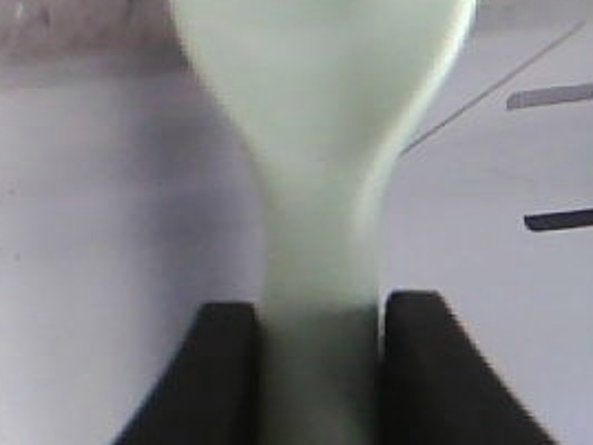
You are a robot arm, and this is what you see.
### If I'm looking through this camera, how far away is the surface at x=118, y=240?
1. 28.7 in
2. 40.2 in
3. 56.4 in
2

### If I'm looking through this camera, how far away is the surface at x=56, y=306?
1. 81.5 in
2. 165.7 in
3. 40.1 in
3

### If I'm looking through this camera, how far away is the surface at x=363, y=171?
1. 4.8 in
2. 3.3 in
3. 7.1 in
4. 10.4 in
1

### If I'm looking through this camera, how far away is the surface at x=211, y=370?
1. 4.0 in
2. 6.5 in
1

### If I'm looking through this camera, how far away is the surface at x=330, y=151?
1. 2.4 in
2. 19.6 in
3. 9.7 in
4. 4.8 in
4

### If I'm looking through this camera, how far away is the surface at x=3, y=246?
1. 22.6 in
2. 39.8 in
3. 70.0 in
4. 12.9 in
2

